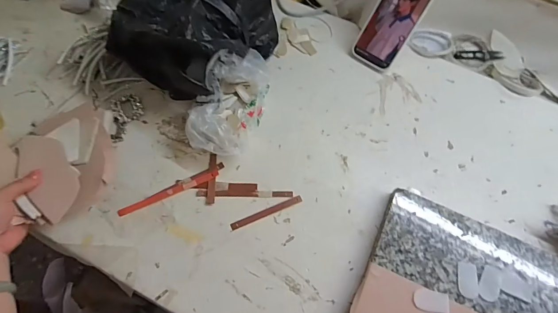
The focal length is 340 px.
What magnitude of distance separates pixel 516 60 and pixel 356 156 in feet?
1.426

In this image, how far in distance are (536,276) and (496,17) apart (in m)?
0.494

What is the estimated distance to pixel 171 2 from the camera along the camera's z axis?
1.970 ft

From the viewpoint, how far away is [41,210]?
446mm

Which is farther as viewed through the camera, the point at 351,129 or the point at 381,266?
the point at 351,129

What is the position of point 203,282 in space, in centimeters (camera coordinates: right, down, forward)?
(-9.8, 16.4, 44.8)

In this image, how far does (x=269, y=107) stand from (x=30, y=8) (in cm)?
51.6

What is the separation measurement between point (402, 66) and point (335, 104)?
164 millimetres

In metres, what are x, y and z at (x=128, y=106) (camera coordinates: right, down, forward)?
(-0.247, -0.082, 0.564)

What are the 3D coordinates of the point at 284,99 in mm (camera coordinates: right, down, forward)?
(10, -98, 591)

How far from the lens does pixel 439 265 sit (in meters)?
0.453

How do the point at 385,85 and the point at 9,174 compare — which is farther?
the point at 385,85

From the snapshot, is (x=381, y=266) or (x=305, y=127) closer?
(x=381, y=266)

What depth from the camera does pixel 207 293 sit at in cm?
44.1

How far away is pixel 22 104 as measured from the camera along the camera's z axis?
556mm

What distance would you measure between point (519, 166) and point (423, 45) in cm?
30.2

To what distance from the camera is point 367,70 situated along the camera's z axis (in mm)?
639

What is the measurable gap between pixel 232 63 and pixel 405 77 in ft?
1.060

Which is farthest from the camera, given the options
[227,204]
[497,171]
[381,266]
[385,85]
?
[385,85]

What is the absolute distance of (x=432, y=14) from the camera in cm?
72.3

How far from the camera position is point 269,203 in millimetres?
506

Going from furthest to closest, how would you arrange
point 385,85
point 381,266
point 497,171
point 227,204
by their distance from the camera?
point 385,85, point 497,171, point 227,204, point 381,266

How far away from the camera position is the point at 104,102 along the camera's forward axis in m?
0.565
